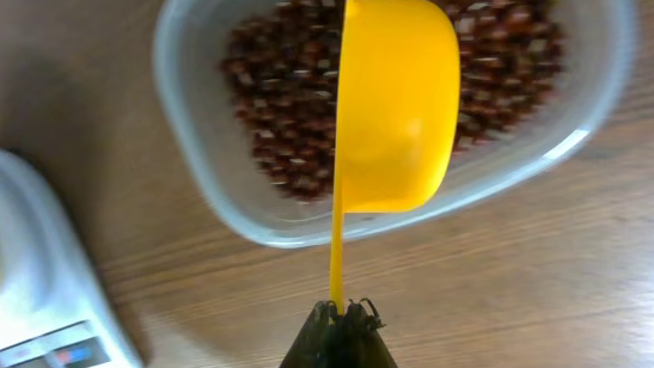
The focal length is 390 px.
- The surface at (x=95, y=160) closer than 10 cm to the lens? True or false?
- false
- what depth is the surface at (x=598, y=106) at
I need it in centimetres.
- 10.9 cm
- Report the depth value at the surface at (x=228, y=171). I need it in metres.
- 0.172 m
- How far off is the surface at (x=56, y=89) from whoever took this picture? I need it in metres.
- 0.299 m
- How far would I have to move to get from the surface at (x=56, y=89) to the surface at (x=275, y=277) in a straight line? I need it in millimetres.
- 221 mm
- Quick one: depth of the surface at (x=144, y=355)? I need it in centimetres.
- 32.2 cm
